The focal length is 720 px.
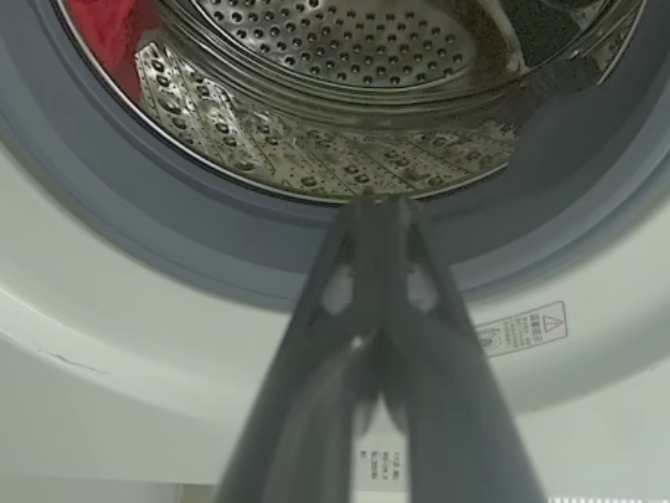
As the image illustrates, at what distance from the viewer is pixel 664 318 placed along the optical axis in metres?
0.37

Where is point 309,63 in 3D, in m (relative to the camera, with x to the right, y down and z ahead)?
(-0.027, -0.190, 0.727)

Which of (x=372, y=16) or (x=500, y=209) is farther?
(x=372, y=16)

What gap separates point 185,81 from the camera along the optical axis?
681 millimetres

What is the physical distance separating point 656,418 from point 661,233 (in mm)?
116

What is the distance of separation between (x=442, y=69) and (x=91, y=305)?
451 millimetres

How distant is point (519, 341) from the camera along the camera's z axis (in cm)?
40.0

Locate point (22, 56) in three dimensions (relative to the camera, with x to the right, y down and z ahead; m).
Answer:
(-0.145, -0.091, 0.340)

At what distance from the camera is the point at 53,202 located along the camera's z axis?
376 mm

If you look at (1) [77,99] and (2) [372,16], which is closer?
(1) [77,99]

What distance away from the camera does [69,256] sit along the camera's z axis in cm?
39.8

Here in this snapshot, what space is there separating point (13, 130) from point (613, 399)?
0.33m

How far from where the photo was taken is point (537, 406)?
0.40m

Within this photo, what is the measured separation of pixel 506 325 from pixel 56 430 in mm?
274

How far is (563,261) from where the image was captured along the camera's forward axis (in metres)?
0.36

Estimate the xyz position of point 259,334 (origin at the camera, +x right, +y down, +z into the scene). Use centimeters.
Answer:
(-4.2, 4.6, 41.7)

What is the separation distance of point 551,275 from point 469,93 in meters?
0.40

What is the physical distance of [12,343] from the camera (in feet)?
1.35

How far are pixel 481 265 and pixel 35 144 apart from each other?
0.22 meters

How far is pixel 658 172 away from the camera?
32.2 cm

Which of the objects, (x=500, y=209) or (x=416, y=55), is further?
(x=416, y=55)
